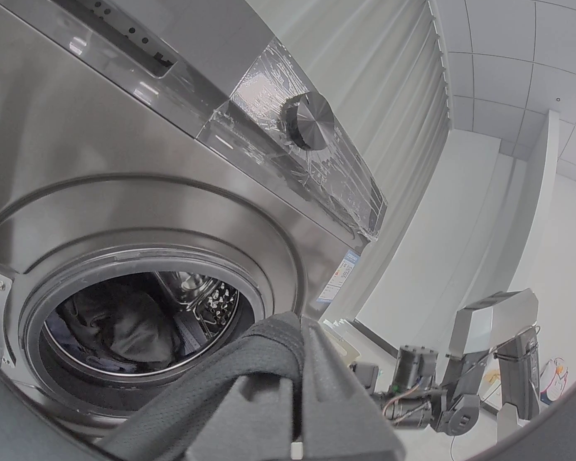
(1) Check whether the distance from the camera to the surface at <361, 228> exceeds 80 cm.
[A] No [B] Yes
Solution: A
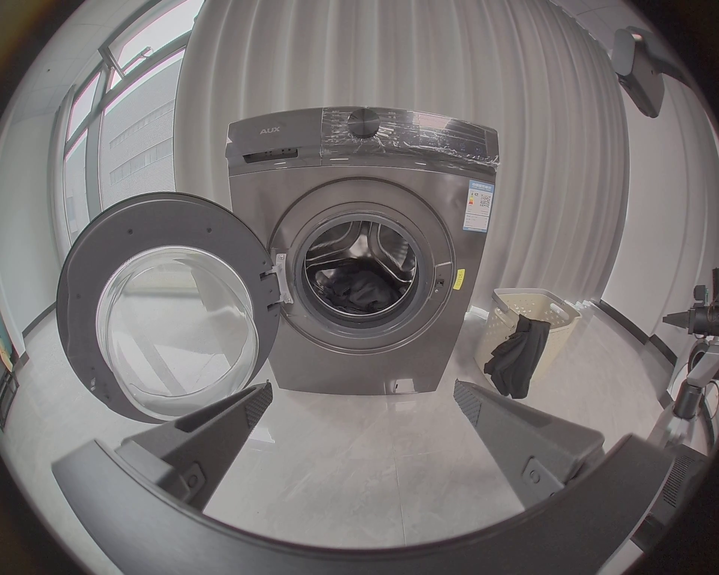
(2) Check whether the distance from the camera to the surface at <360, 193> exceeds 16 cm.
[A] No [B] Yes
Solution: B
